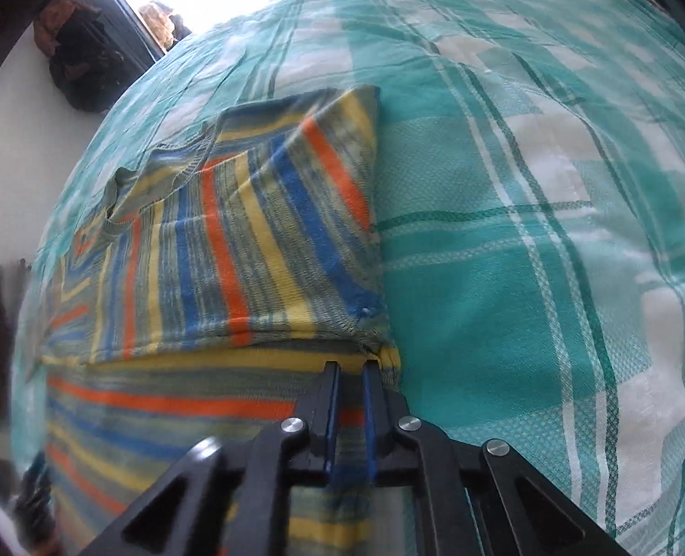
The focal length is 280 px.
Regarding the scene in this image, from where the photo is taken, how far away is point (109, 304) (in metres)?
0.167

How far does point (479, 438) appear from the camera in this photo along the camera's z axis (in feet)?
0.278

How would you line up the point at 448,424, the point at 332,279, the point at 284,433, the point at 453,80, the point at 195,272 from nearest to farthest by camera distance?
1. the point at 284,433
2. the point at 448,424
3. the point at 332,279
4. the point at 195,272
5. the point at 453,80

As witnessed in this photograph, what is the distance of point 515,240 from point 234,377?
0.476 ft

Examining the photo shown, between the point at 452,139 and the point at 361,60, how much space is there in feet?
0.500

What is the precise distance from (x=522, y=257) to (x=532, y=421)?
0.073 metres

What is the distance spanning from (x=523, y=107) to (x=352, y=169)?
0.148 m

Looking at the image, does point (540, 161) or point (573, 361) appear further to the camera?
point (540, 161)

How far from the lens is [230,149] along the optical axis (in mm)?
185

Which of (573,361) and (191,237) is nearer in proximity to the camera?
(573,361)

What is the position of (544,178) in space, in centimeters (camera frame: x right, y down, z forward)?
(11.6, -6.1, 12.7)

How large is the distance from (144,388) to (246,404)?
0.075m

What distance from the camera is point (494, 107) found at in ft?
0.509

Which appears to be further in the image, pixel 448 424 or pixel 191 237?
pixel 191 237

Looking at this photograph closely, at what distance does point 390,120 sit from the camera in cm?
16.7

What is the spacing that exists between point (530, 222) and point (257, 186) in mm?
153

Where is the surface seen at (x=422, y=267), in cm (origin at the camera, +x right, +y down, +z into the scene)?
(3.5, -0.5, 12.3)

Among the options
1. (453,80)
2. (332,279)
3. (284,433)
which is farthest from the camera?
(453,80)

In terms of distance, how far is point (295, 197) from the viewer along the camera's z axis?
0.145 metres

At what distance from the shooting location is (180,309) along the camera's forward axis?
0.451 feet

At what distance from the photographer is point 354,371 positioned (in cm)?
11.0

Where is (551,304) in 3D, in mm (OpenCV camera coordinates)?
(91, 10, 98)

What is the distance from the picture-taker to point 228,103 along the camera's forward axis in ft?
0.773
